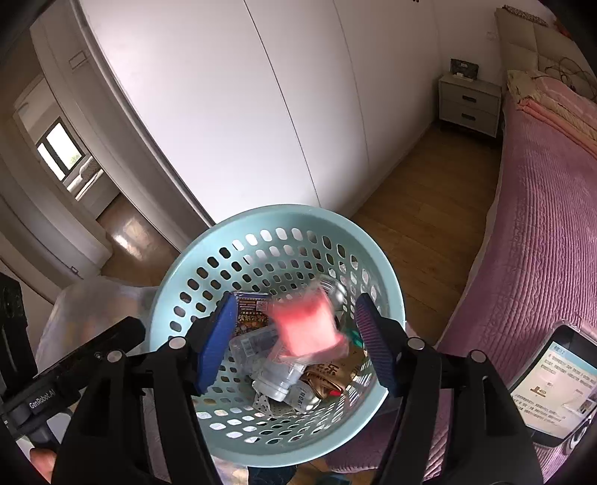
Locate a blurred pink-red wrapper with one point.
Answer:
(309,324)

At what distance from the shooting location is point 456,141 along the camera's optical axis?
127.5 cm

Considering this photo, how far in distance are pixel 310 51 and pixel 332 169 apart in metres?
0.46

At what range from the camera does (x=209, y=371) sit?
2.83 inches

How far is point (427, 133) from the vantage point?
140.8cm

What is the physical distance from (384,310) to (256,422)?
19.9 centimetres

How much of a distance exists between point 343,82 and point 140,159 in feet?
3.00

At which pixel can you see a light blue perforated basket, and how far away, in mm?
[275,216], 267 mm

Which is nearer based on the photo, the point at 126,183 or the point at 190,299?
the point at 190,299

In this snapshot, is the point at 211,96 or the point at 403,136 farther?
the point at 403,136

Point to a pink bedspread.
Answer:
(541, 224)

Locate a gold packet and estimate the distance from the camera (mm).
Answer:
[332, 376], 243 mm

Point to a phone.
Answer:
[552, 380]

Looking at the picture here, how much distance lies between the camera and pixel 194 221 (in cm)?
117.6

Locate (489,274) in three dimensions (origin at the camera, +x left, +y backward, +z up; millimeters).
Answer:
(-401, -354, -66)

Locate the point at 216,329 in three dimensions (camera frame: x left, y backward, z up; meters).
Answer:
(0.034, -0.087, -0.036)

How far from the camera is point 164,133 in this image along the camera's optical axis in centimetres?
38.1

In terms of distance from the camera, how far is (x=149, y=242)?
70.61 inches

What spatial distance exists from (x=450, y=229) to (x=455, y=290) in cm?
32.5

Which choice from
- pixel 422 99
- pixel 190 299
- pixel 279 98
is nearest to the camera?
pixel 190 299

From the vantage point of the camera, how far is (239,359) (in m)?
0.29

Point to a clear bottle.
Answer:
(275, 376)

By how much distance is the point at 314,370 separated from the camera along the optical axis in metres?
0.25
